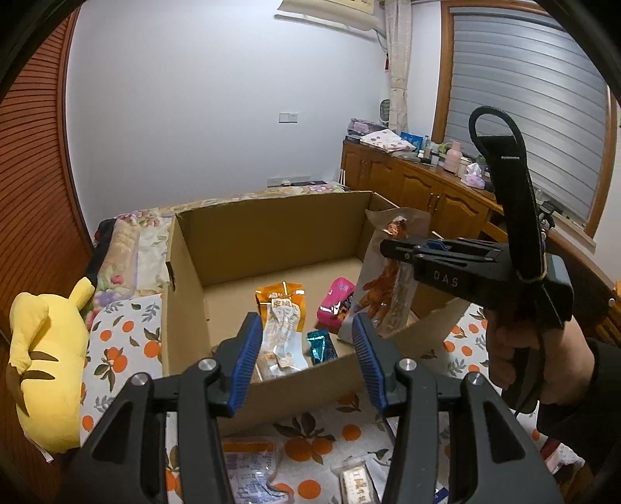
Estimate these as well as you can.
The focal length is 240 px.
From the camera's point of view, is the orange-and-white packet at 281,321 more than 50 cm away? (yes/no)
no
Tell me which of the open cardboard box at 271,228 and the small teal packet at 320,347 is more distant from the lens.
the open cardboard box
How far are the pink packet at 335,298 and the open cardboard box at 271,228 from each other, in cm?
13.4 cm
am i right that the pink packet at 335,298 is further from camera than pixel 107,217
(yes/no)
no
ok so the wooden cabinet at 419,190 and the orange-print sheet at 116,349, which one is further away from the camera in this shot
the wooden cabinet
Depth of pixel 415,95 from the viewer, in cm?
162.9 cm
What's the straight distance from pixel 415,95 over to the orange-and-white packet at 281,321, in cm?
227.7 cm
